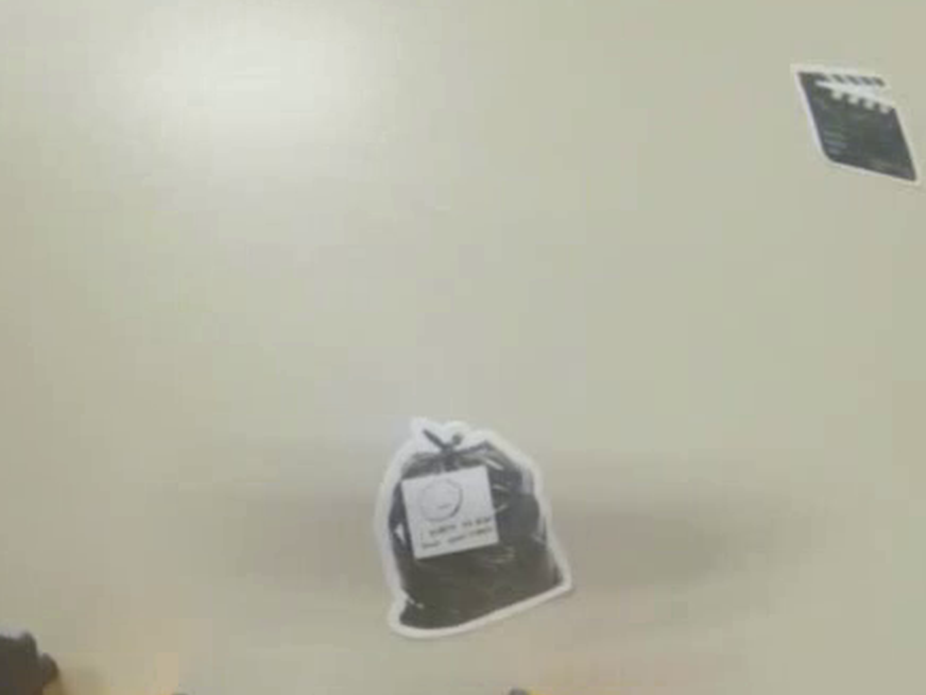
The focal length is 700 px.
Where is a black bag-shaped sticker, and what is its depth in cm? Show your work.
Location: (512, 574)
Opposite edges: (381, 544), (541, 492)
Size in pixels = sqrt((541 - 381)**2 + (544 - 492)**2) = 168 px
Actual size ~ 3.7 cm
Distance from the camera = focal length * actual size / size in pixels = 700 * 3.7 / 168 = 15.4 cm
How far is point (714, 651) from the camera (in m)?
0.138
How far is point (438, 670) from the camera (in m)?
0.144
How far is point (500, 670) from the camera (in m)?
0.143
